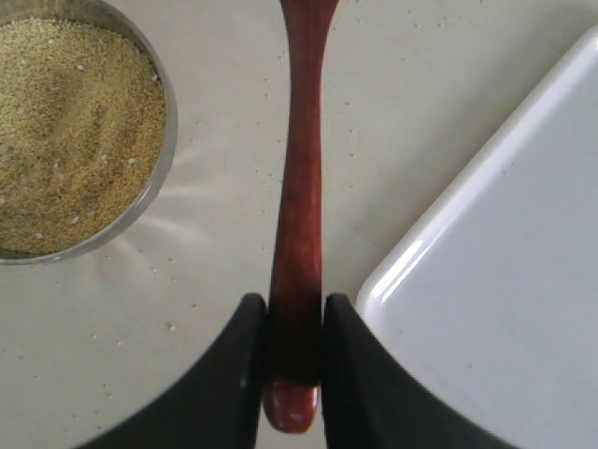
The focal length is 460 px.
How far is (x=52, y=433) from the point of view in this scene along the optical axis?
264 millimetres

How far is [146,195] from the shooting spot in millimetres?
228

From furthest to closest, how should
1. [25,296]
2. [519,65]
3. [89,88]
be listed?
1. [519,65]
2. [25,296]
3. [89,88]

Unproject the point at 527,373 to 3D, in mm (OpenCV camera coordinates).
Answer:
(133, 97, 268)

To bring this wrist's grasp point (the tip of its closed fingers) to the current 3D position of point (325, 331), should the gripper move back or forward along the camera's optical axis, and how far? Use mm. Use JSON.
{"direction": "back", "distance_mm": 19}

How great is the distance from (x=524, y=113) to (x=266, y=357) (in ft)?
0.83

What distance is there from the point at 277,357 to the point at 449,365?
200 mm

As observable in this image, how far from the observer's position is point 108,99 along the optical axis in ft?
0.82

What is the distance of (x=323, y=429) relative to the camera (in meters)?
0.26

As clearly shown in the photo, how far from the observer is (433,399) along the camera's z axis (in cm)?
7.3

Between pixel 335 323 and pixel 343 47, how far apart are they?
9.37 inches

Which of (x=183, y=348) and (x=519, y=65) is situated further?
(x=519, y=65)

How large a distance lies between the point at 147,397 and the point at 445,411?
23.8 cm

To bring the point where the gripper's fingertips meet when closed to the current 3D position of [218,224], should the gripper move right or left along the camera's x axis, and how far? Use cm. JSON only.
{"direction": "left", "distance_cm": 4.8}

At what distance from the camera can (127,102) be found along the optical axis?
0.25 m

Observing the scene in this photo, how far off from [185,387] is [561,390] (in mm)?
266

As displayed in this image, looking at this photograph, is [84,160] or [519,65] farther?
[519,65]

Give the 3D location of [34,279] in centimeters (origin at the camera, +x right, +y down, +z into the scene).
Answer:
(-15.6, 4.4, 27.7)

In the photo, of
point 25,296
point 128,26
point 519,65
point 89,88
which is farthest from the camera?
point 519,65

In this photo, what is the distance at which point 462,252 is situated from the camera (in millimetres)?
278

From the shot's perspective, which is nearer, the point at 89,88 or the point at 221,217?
the point at 89,88

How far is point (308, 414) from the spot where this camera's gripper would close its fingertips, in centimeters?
2.5

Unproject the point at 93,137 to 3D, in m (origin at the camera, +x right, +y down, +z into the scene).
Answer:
(-0.109, -0.036, 0.249)

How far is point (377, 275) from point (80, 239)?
162 millimetres

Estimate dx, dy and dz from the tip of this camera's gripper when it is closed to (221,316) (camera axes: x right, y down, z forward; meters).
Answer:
(-0.044, 0.035, 0.153)

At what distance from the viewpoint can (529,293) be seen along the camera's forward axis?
0.27 m

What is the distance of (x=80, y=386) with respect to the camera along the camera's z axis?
26.8 cm
